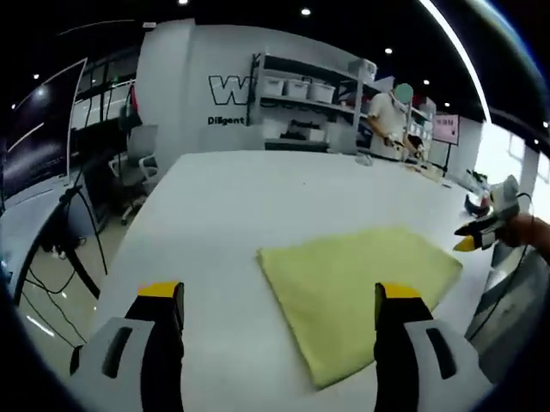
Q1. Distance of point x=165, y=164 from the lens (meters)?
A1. around 2.08 meters

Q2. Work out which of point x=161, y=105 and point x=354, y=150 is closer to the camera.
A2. point x=161, y=105

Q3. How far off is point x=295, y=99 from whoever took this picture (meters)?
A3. around 1.95 meters

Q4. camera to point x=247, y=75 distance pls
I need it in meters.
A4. around 2.13 meters

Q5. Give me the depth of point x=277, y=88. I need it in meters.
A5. around 1.89 meters

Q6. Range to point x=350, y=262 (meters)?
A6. around 0.27 meters

